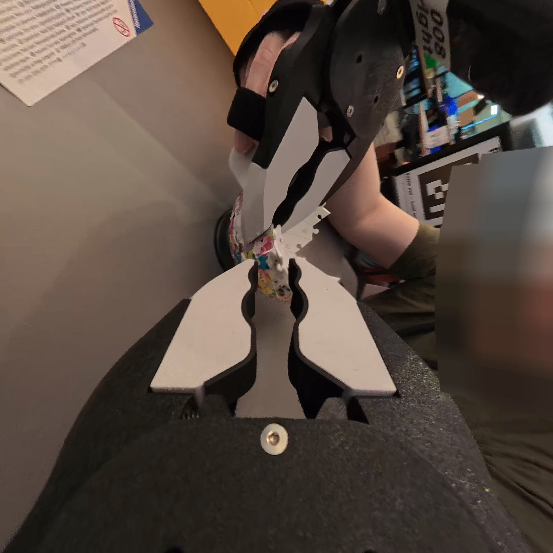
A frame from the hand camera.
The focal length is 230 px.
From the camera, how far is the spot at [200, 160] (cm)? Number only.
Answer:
23.0
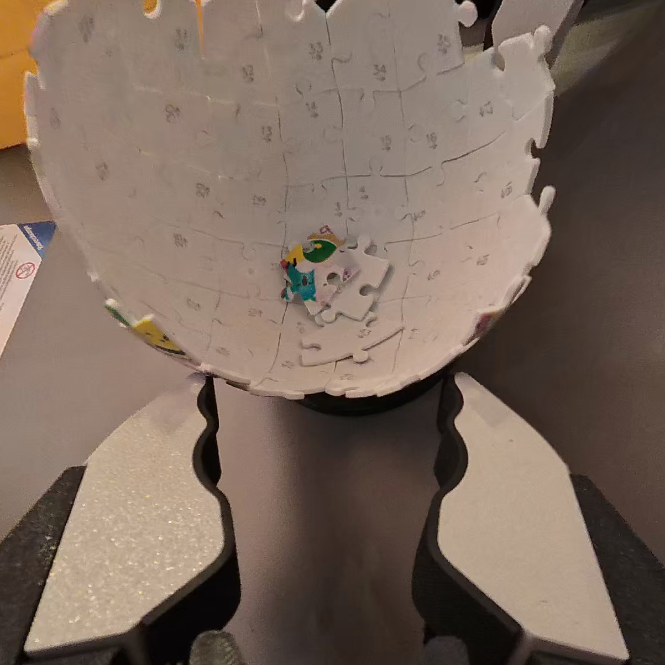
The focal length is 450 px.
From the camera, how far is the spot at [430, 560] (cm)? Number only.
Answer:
6.7
